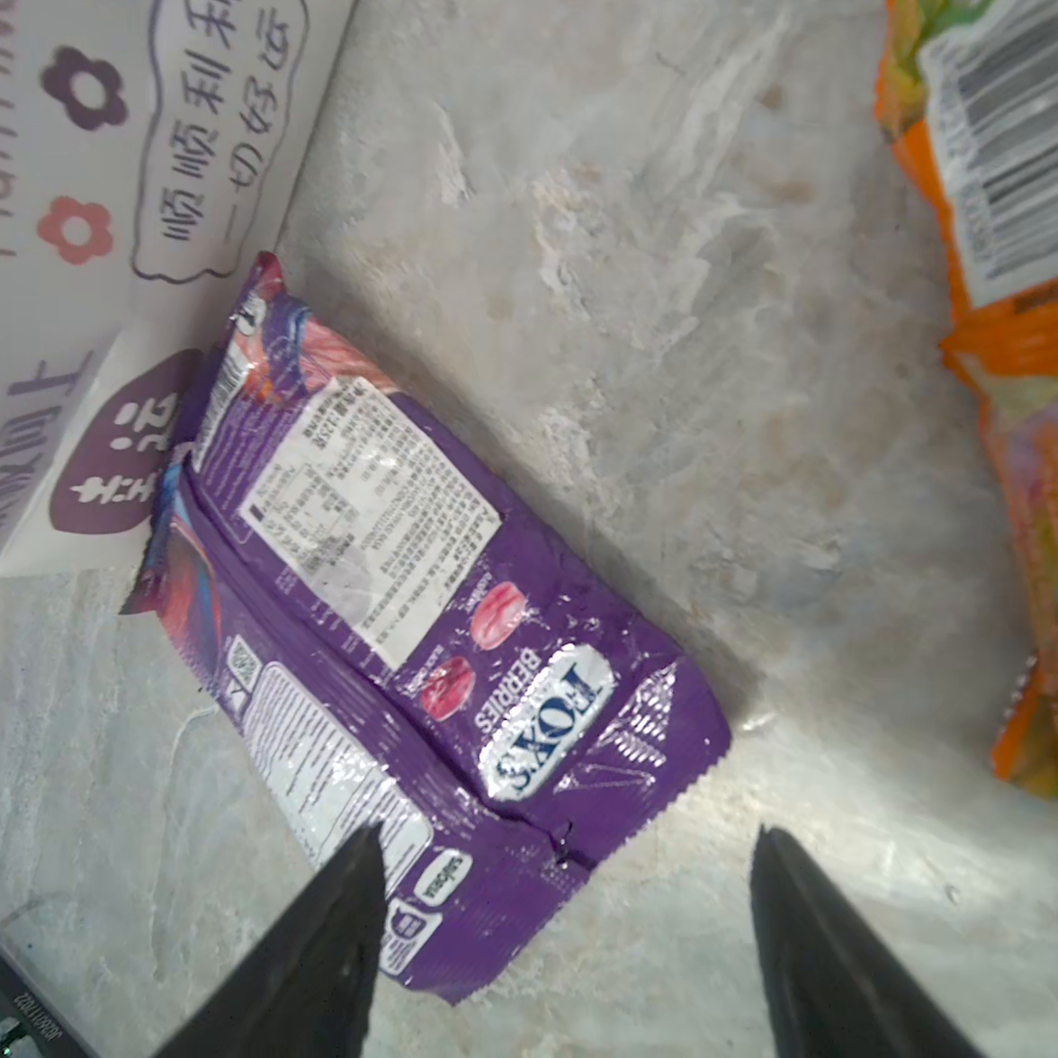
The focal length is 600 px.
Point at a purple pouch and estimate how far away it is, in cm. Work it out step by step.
Position in the image: (349, 560)
Endpoints: (175, 443), (590, 868)
Size in pixels = √((590 - 175)² + (868 - 443)²) = 594 px
Real size ≈ 16.5 cm
Distance = focal length · real size / size in pixels = 600 · 16.5 / 594 = 16.7 cm
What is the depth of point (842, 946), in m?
0.07
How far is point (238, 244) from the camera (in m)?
0.17
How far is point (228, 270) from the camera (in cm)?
16.9
